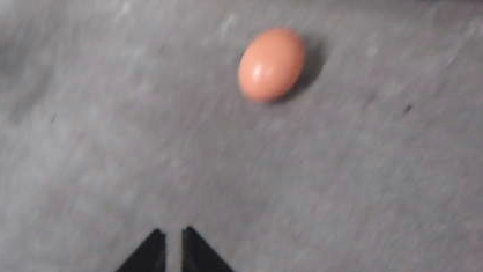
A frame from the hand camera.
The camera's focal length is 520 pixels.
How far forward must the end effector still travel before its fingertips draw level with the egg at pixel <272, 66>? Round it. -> Around 25 centimeters forward.
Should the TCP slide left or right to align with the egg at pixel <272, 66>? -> For the egg at pixel <272, 66>, it's right.
